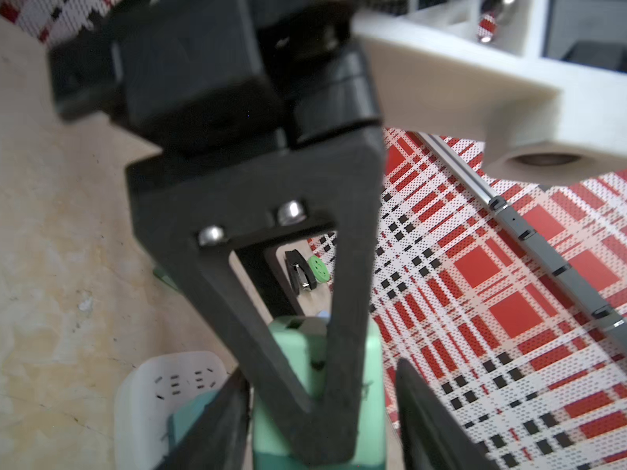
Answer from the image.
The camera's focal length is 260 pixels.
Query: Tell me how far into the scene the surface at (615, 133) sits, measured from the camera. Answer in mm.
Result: 63 mm, roughly.
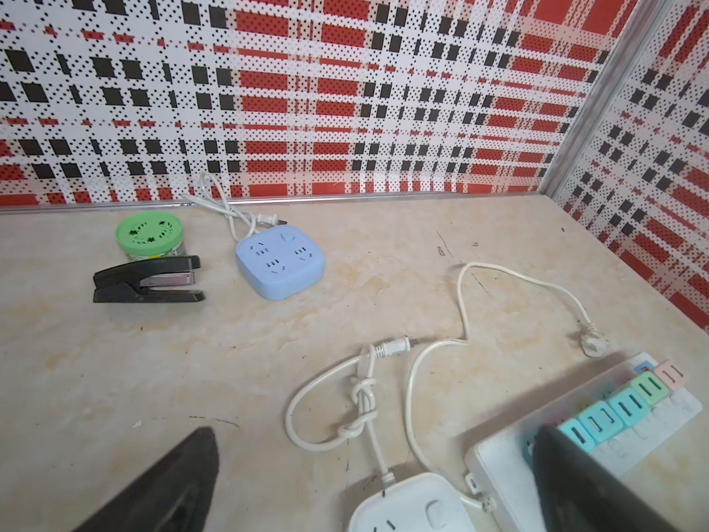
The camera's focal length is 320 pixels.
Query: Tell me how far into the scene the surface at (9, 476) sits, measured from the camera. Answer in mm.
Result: 269 mm, roughly.
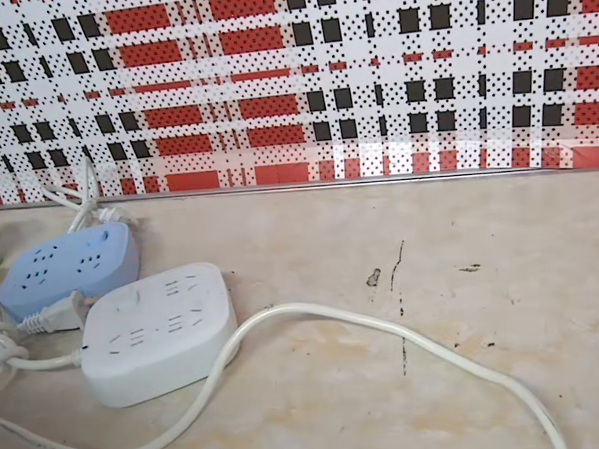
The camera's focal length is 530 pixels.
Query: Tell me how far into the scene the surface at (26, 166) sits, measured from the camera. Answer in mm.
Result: 724 mm, roughly.
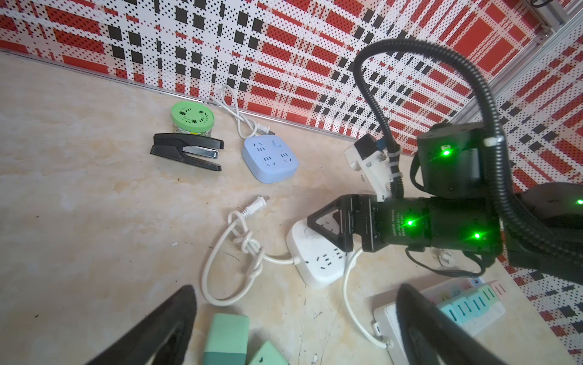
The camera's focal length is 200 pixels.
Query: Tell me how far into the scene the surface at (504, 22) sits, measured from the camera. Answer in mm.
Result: 523 mm, roughly.
